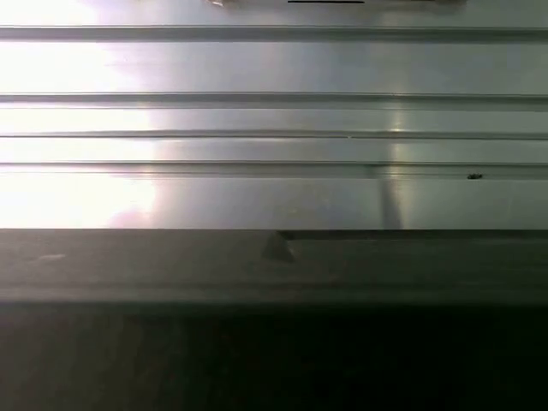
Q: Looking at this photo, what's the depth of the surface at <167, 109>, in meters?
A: 0.198 meters.
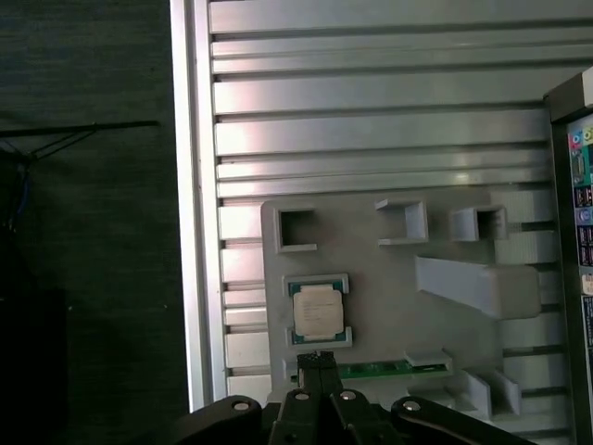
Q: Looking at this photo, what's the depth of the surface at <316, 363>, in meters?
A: 0.150 meters.
